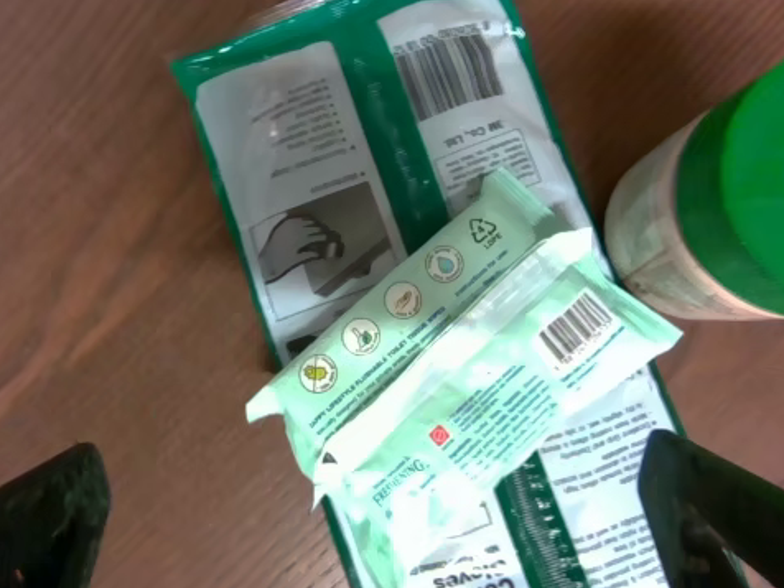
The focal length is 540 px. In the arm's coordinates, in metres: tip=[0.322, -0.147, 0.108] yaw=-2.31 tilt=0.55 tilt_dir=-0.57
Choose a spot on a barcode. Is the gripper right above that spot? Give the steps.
Barcode: at (450, 78)
Going straight down, the gripper lands at: (389, 424)
Offset right in the image ~ 0.023 m
Offset up in the image ~ 0.131 m
Image right, in the arm's axes = (cos(yaw), sin(yaw)) = (cos(-2.31), sin(-2.31)) = (-0.674, -0.739)
Image up, in the arm's axes = (-sin(yaw), cos(yaw)) = (0.739, -0.674)
Move = offset right * image right + offset up * image up = 0.023 * (-0.674, -0.739) + 0.131 * (0.739, -0.674) = (0.081, -0.105) m
Goal = tip + move = (0.322, -0.147) + (0.081, -0.105) = (0.403, -0.252) m
Length of the move = sqrt(0.081**2 + (-0.105)**2) = 0.133 m
Lined up (within 0.02 m)? 0.133 >= 0.02, so no
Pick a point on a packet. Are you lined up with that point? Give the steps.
Packet: at (364, 350)
Going straight down, the gripper lands at: (389, 424)
Offset right in the image ~ -0.008 m
Offset up in the image ~ 0.025 m
Image right, in the arm's axes = (cos(yaw), sin(yaw)) = (cos(-2.31), sin(-2.31)) = (-0.674, -0.739)
Image up, in the arm's axes = (-sin(yaw), cos(yaw)) = (0.739, -0.674)
Move = offset right * image right + offset up * image up = -0.008 * (-0.674, -0.739) + 0.025 * (0.739, -0.674) = (0.024, -0.011) m
Goal = tip + move = (0.322, -0.147) + (0.024, -0.011) = (0.346, -0.158) m
Length of the move = sqrt(0.024**2 + (-0.011)**2) = 0.026 m
Lined up (within 0.02 m)? 0.026 >= 0.02, so no
